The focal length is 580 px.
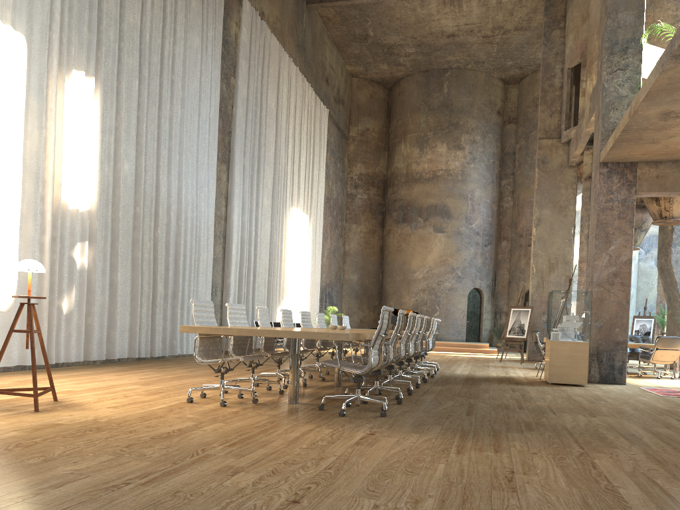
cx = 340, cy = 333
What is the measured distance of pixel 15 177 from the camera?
7.61 meters

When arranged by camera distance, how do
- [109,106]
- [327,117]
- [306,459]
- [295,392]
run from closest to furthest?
[306,459]
[295,392]
[109,106]
[327,117]

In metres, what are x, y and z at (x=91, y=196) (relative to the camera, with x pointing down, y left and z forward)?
(-2.16, 3.89, 9.15)

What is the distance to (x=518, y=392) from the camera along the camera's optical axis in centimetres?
805

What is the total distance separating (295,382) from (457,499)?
3.29m

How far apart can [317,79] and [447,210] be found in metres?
7.43

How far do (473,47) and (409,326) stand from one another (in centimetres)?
1896

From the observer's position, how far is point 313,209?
2024cm

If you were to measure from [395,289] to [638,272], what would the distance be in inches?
394

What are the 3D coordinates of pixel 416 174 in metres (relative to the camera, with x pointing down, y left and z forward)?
(-6.71, -3.22, 24.52)

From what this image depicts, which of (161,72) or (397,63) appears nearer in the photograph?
(161,72)

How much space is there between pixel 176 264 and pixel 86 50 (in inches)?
159

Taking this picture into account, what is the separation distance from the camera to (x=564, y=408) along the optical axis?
258 inches

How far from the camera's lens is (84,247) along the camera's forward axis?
351 inches

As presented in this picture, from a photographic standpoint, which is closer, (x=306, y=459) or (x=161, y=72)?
(x=306, y=459)

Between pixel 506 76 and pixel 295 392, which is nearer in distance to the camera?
pixel 295 392

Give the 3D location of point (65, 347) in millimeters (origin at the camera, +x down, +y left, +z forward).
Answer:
(205, 4100, 8714)

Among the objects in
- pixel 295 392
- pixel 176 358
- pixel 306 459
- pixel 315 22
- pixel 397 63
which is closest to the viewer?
pixel 306 459

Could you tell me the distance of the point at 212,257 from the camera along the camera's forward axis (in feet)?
43.2

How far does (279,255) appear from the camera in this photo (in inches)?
674

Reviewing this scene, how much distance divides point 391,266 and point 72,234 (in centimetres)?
1796

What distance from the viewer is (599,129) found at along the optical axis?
10.3 meters

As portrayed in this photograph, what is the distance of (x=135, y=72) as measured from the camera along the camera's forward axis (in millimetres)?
10006
